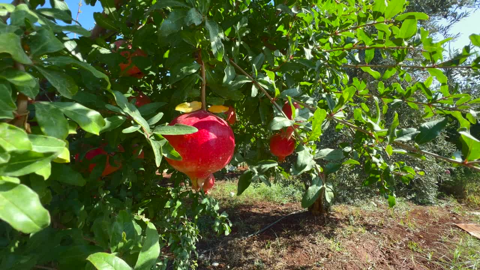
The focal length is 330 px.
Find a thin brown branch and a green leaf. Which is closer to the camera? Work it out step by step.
Thin brown branch: pixel (405, 66), depth ≈ 56.9 cm
Green leaf: pixel (78, 64), depth ≈ 29.9 cm
Compare the depths: 29.9 < 56.9
Answer: green leaf
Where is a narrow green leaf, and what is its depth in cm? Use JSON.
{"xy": [317, 124], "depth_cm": 45.2}
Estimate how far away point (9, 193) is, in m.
0.21
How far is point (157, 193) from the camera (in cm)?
79.4
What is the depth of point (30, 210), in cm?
21.0
